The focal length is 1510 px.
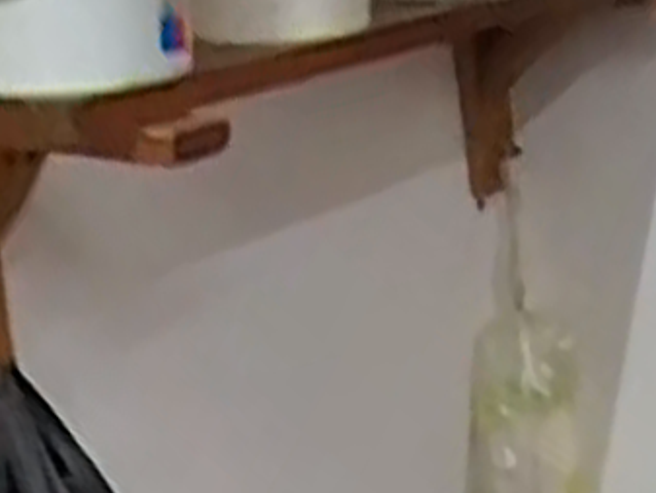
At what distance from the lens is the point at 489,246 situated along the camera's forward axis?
1.290 meters

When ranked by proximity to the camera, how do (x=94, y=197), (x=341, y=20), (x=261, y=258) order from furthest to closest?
(x=261, y=258)
(x=94, y=197)
(x=341, y=20)

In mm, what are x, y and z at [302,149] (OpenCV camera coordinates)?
(-19, -76, 1188)

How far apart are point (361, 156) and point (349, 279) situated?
10.3 cm

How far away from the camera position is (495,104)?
1222 millimetres

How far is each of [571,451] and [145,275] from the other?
42.6cm

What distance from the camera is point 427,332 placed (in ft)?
4.265

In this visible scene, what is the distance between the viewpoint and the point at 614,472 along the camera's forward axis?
1337mm

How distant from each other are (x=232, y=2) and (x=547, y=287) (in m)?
0.548

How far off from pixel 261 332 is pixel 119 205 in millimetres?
179

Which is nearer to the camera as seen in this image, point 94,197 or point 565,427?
point 94,197

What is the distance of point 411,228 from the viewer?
4.167 feet

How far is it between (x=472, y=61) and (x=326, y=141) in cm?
13.2

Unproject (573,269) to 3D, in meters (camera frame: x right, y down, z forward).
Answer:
(0.209, 0.020, 1.284)

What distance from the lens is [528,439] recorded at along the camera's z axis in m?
1.304

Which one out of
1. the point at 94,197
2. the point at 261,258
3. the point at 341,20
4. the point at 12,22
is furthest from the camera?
the point at 261,258

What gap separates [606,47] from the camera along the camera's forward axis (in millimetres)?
1157

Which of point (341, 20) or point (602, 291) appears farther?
point (602, 291)

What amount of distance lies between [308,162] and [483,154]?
15.5cm

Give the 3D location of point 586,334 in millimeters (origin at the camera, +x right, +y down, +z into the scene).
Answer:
(224, 76, 1300)

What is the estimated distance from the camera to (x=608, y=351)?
1302mm

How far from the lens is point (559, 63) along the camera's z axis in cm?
118.1
